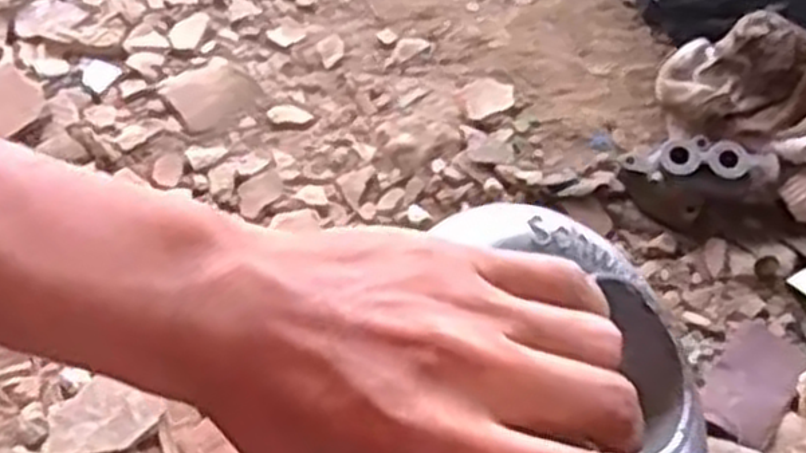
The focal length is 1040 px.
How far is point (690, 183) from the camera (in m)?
0.80
